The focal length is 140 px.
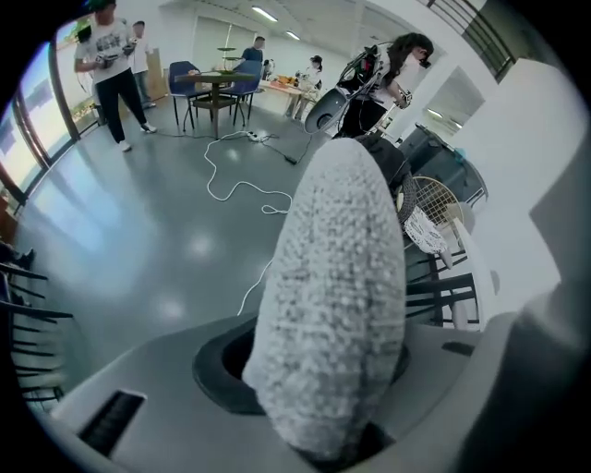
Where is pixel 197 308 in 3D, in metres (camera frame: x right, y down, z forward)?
(-0.518, 0.355, 0.584)

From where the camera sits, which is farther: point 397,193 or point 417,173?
point 417,173

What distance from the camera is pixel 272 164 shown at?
1239 millimetres

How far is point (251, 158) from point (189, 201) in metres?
0.71

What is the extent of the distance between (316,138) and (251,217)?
183.4 centimetres

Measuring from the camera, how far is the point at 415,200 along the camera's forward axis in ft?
2.21

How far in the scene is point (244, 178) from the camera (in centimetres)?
104.8

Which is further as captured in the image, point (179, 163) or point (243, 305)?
point (179, 163)

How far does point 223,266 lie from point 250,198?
20.93 inches

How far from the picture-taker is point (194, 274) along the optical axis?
2.127 feet

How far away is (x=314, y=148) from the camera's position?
5.545ft

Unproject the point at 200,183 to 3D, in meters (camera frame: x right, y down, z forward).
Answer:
(-0.744, -0.428, 0.903)

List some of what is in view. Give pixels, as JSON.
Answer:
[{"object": "fuzzy backrest", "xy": [341, 248]}]

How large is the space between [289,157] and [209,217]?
3.464 feet

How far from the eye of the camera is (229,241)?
2.615 ft

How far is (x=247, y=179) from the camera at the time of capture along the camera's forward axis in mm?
1054

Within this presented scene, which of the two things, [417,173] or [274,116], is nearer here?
[417,173]

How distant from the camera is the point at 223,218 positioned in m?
0.85
